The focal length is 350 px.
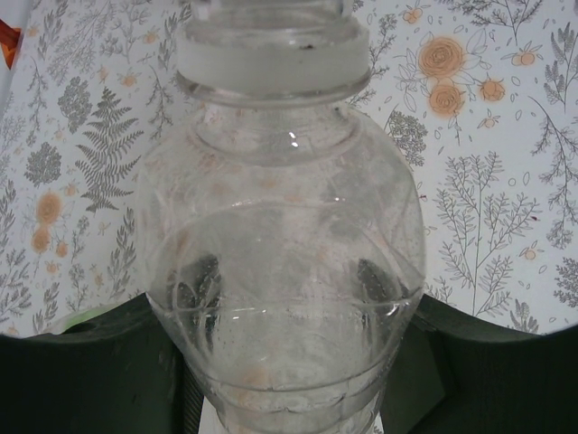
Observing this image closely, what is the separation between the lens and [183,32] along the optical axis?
409mm

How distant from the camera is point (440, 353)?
6.6 centimetres

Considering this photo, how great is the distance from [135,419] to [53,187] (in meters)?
0.467

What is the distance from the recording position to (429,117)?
32.6cm

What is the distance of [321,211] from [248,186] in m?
0.078

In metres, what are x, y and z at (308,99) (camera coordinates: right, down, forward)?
(0.023, -0.120, 0.361)

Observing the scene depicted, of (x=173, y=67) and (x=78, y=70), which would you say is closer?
(x=173, y=67)

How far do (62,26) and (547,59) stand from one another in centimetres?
57.1

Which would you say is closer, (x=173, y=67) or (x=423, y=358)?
(x=423, y=358)

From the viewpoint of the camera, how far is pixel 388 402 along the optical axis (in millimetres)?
105

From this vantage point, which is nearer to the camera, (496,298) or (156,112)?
(496,298)

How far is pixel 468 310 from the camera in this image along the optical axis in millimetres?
301

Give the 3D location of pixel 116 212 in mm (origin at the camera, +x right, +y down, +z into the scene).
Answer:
(-202, -7, 418)

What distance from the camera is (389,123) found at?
1.103ft

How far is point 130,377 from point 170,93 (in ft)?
1.310

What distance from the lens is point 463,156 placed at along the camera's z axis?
31.4 cm

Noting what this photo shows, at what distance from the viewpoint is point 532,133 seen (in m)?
0.300

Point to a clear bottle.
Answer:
[279, 235]
